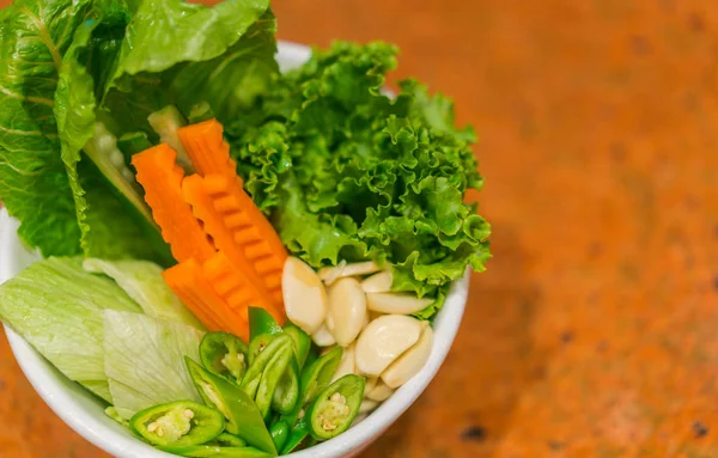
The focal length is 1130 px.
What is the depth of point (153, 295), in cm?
31.5
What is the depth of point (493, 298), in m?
0.40
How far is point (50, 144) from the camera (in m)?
0.31
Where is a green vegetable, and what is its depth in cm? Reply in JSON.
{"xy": [364, 170], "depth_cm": 32.0}
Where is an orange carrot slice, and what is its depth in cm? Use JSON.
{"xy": [249, 231], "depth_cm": 31.5}
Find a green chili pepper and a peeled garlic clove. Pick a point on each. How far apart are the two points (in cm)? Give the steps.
Green chili pepper: at (178, 423), depth ≈ 29.0 cm
Peeled garlic clove: at (303, 295), depth ≈ 31.1 cm
Difference in the image plane ≈ 4.4 cm
Depth difference = 31.1 − 29.0 = 2.1 cm
Distance = √(difference in the image plane² + depth difference²) = √(4.4² + 2.1²) = 4.9 cm
